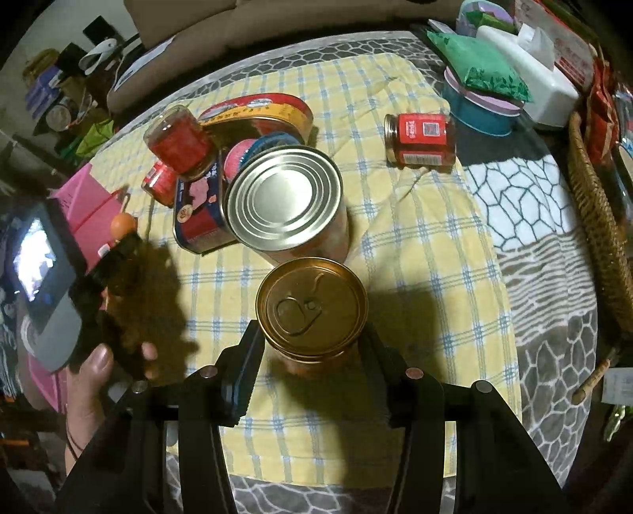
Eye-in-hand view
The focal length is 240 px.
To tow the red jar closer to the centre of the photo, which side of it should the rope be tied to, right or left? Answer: Right
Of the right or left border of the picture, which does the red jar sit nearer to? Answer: Left
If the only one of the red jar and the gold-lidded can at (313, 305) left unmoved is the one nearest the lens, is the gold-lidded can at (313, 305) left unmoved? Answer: Yes
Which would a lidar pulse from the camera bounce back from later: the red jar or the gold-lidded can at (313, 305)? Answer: The red jar
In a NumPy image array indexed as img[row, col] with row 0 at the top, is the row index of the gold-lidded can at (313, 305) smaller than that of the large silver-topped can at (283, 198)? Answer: No
